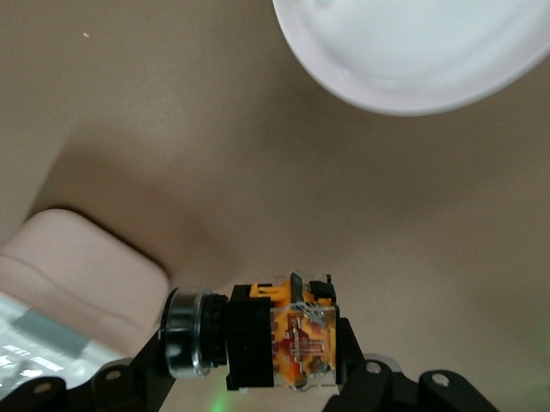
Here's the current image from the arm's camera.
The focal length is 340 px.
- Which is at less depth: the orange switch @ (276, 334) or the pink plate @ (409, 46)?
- The orange switch
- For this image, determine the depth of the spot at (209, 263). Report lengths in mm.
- 456 millimeters
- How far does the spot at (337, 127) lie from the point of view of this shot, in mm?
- 290 millimeters
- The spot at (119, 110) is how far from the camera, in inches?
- 12.7 inches
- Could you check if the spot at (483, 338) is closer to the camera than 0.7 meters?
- Yes
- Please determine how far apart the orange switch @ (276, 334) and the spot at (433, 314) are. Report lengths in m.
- 0.376 meters
